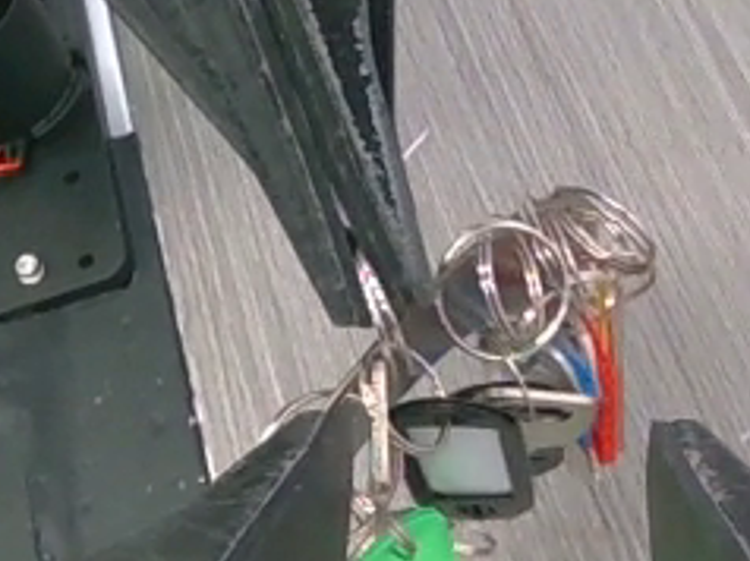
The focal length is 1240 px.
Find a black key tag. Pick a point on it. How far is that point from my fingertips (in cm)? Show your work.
Where the fingertips would meet: pixel (492, 444), depth ≈ 14.9 cm
Black key tag: pixel (471, 468), depth ≈ 17.8 cm
Forward = object depth - fingertip depth = 17.8 - 14.9 = 2.9 cm
Right of the fingertips ≈ -0.4 cm
Down from the fingertips ≈ 0.7 cm
Straight-line distance = √(forward² + right² + down²) = √(2.9² + (-0.4)² + 0.7²) = 3.0 cm
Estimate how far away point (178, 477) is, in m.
0.420
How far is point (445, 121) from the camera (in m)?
0.481
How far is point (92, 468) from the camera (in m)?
0.423
